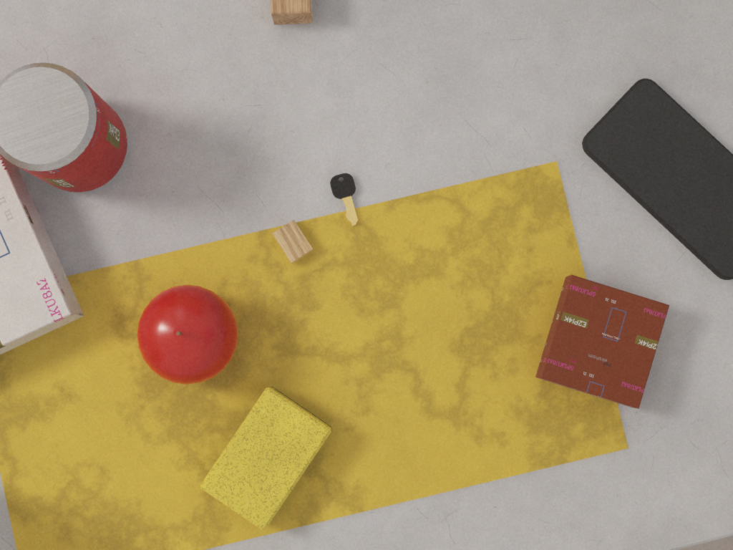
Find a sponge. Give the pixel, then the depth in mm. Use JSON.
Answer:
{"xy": [266, 457], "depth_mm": 846}

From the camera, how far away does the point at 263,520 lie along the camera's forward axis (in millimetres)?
843

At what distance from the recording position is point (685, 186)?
0.88 m

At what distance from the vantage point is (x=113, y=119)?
0.84m

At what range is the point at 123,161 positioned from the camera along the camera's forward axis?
0.88 m

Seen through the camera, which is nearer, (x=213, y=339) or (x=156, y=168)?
(x=213, y=339)

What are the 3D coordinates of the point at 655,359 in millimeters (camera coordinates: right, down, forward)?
(218, 64, 878)

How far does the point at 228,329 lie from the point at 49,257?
145mm

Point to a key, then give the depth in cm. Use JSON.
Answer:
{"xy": [345, 194], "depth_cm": 88.3}

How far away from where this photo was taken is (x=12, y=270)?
0.84 meters

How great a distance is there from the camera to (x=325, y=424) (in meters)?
0.86

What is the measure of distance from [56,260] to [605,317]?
40.9 centimetres

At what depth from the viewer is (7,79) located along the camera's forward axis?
78.2 centimetres

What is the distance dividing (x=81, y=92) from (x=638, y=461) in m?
0.48

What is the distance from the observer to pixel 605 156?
2.889ft

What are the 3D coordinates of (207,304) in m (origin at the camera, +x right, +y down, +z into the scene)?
(-0.113, 0.020, 0.824)

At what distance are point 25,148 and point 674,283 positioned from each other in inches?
18.94

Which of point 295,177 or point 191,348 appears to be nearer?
point 191,348
